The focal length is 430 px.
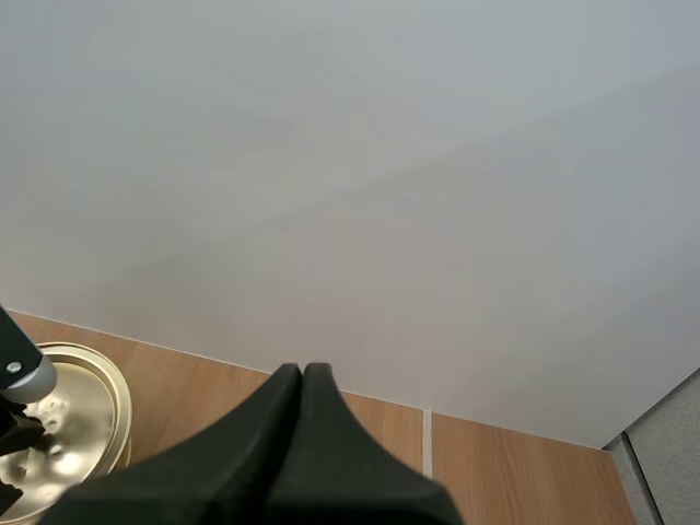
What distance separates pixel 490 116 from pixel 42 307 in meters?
0.604

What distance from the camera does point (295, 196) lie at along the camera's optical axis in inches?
15.74

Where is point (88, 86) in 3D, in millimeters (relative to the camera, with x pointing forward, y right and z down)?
(357, -225, -153)

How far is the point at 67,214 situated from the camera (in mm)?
453

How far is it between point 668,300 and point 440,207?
0.831 feet

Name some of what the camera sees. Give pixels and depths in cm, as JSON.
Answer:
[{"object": "lid", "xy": [66, 420], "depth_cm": 40.5}]

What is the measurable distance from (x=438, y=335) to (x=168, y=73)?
0.376 metres

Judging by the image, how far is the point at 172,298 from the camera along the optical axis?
517mm

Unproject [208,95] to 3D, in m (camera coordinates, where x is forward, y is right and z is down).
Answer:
(0.349, -0.119, -0.142)

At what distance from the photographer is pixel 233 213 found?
1.387ft

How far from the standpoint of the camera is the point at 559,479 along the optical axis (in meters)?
0.548

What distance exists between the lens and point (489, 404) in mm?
565

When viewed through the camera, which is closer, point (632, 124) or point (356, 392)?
point (632, 124)

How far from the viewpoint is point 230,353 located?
0.574 m

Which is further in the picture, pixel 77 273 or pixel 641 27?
pixel 77 273

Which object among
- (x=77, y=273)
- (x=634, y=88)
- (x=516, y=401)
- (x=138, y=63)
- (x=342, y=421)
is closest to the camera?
(x=342, y=421)

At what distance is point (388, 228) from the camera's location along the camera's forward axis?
0.409 m

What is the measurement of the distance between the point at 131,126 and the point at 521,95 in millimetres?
330
